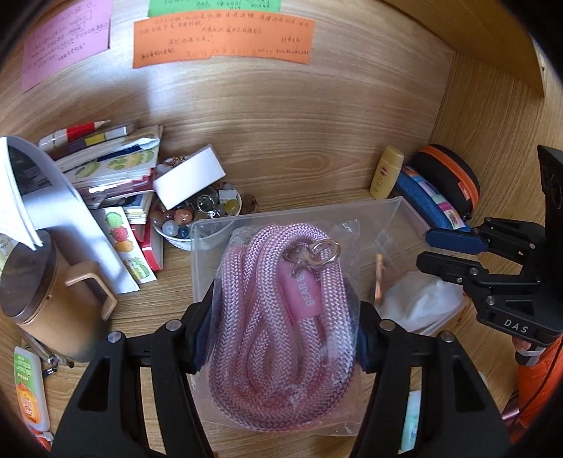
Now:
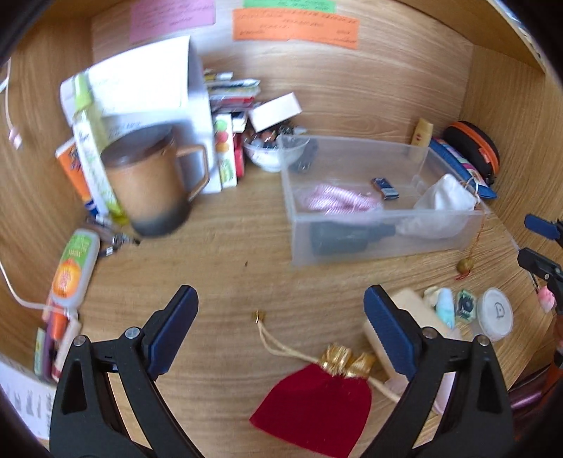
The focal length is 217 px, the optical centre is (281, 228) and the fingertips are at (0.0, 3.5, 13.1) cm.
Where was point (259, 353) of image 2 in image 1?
out of view
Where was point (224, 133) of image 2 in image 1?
[121, 229]
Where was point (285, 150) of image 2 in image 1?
[203, 238]
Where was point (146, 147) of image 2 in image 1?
[30, 297]
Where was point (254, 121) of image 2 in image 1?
[161, 197]
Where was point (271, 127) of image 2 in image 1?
[185, 201]
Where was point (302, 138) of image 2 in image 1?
[225, 220]
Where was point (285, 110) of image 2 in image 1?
[201, 177]
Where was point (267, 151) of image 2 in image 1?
[182, 240]
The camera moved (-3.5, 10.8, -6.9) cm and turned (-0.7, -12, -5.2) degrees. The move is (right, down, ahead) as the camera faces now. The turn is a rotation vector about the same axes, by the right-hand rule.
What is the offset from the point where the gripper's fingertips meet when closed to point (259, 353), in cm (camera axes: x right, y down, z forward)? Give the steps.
In image 1: out of view, so can't triangulate
Depth ≈ 15.4 cm
Right of the camera ≈ -1.8 cm
Down from the camera ≈ 10.2 cm
From the fingertips = (right, down, depth) - fingertips = (-1.8, 10.2, 15.4) - (0.0, 3.5, 13.1) = (-1.8, 6.7, 2.3) cm
Would the fingertips close on that exact spot? no
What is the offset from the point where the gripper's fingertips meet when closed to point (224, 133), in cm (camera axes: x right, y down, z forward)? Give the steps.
In image 1: (121, 229)
Lens distortion: too large to triangulate
Depth ≈ 25.0 cm
Right of the camera ≈ -7.2 cm
Down from the camera ≈ -12.0 cm
From the fingertips = (right, down, depth) - fingertips = (-7.2, -12.0, 25.0) - (0.0, 3.5, 13.1) = (-7.2, -15.5, 11.9) cm
Would the fingertips close on that exact spot? no
